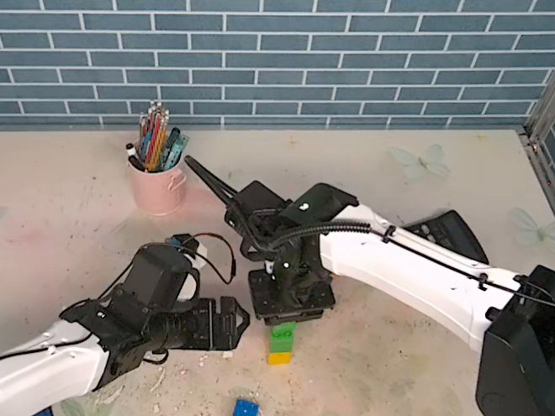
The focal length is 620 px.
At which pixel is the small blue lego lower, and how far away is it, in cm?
(245, 415), 83.8 cm
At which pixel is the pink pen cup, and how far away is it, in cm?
(159, 192), 105.5 cm
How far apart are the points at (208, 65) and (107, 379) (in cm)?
67.1
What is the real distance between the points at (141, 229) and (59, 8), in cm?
40.4
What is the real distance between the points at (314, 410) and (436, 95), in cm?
66.5
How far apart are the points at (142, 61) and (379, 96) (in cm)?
46.4
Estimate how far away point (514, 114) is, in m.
1.26
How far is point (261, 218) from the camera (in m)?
0.70
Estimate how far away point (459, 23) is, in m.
1.09
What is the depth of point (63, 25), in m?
1.09
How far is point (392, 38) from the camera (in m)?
1.11
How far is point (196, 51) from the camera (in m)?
1.13
